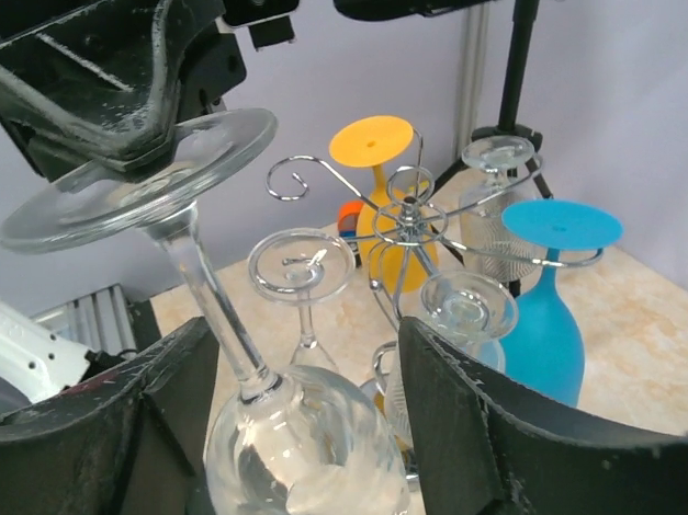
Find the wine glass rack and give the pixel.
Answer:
[409, 216]

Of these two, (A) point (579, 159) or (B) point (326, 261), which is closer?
(B) point (326, 261)

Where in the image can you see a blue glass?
(543, 315)

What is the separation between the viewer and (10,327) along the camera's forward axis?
0.438m

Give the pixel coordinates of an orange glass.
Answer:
(373, 139)

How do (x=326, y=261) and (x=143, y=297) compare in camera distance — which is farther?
(x=143, y=297)

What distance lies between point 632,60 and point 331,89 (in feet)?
1.414

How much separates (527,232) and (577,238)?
0.030 meters

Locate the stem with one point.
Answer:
(209, 293)

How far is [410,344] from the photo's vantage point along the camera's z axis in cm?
13.6

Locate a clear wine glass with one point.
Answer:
[307,457]

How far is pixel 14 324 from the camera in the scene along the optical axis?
0.442 m

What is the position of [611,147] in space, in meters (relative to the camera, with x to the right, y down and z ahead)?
(0.401, -0.166, 0.733)

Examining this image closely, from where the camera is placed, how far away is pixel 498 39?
0.843 m

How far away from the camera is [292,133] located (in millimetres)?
802

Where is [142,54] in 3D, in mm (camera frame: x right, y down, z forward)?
(-72, -72, 164)

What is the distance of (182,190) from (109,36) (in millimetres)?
108

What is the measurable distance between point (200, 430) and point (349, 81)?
2.487 ft

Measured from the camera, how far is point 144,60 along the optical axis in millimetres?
159

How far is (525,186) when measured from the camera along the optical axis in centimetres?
37.9

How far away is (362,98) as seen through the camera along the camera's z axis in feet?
2.728

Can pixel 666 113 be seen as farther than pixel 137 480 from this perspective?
Yes
